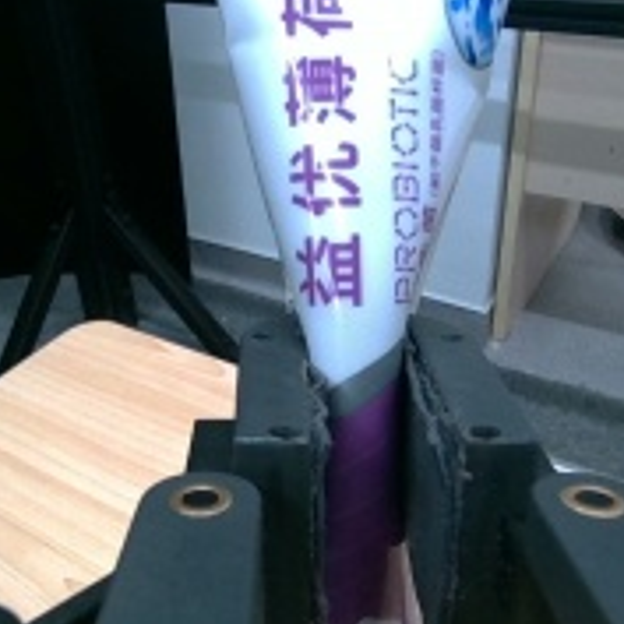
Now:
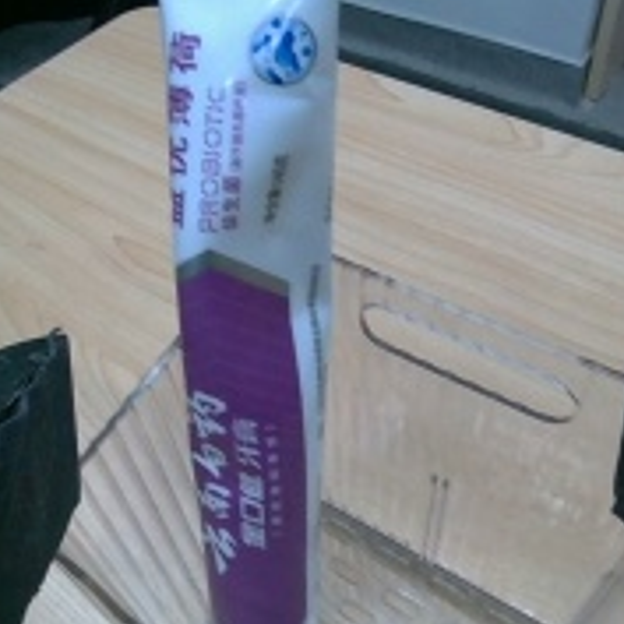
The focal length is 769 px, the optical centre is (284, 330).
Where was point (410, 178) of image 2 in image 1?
hidden
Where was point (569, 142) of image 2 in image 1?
hidden
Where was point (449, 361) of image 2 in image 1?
out of view
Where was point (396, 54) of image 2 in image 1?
hidden
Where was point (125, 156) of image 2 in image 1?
[74, 485]
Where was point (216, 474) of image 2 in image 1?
out of view
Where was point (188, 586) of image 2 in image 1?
out of view
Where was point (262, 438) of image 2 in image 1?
out of view
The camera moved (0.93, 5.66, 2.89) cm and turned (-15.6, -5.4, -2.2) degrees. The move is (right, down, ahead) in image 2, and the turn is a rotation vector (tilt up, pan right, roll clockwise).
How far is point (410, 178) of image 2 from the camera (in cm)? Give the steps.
Match in image 1: hidden, so can't triangulate
Depth by eye ≈ 37.7 cm
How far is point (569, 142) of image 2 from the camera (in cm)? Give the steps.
Match in image 1: hidden, so can't triangulate
Depth by eye ≈ 38.3 cm
